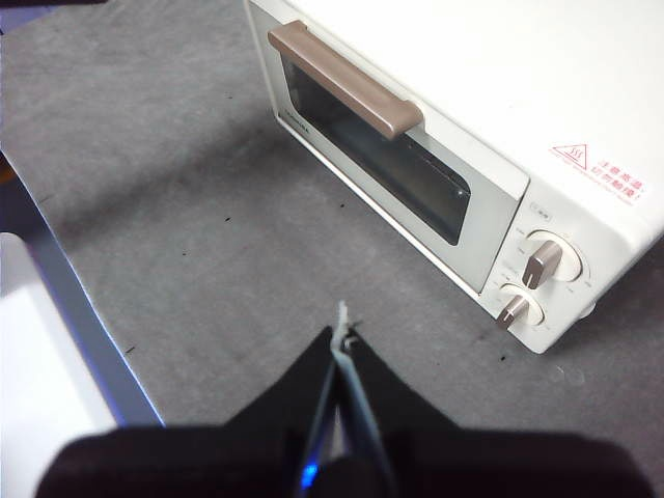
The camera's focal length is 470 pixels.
Edge to edge, the beige handle spans 2.3 cm.
